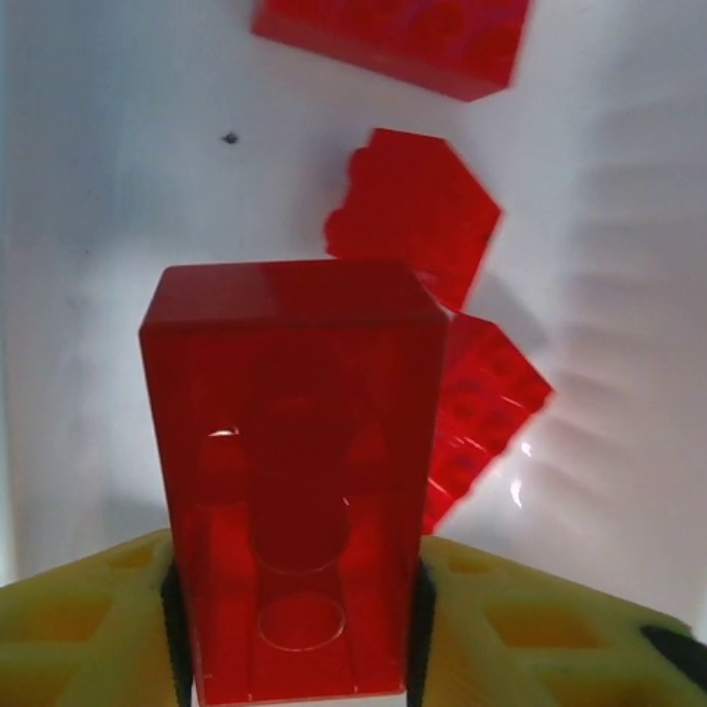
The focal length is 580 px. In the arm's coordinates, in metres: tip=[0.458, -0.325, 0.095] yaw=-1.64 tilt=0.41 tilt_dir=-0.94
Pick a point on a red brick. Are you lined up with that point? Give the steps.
Red brick: pixel (292, 444)
Where the gripper would land: (299, 563)
Error right in the image ≈ -0.006 m
Error up in the image ≈ 0.028 m
Image right, in the arm's axes = (cos(yaw), sin(yaw)) = (cos(-1.64), sin(-1.64)) = (-0.069, -0.998)
Image up, in the arm's axes = (-sin(yaw), cos(yaw)) = (0.998, -0.069)
Move = error right × image right + error up × image up = -0.006 × (-0.069, -0.998) + 0.028 × (0.998, -0.069) = (0.028, 0.004) m
Target = tip + move = (0.458, -0.325) + (0.028, 0.004) = (0.486, -0.321) m
Length of the move = √(0.028² + 0.004²) = 0.028 m
Lined up (within 0.02 m)? 0.028 ≥ 0.02, so no
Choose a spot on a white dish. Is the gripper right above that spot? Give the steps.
White dish: pixel (117, 193)
Where the gripper would land: (299, 563)
Error right in the image ≈ -0.024 m
Error up in the image ≈ 0.061 m
Image right, in the arm's axes = (cos(yaw), sin(yaw)) = (cos(-1.64), sin(-1.64)) = (-0.069, -0.998)
Image up, in the arm's axes = (-sin(yaw), cos(yaw)) = (0.998, -0.069)
Move = error right × image right + error up × image up = -0.024 × (-0.069, -0.998) + 0.061 × (0.998, -0.069) = (0.063, 0.020) m
Target = tip + move = (0.458, -0.325) + (0.063, 0.020) = (0.521, -0.305) m
Length of the move = √(0.063² + 0.020²) = 0.066 m
Lined up (within 0.02 m)? 0.066 ≥ 0.02, so no
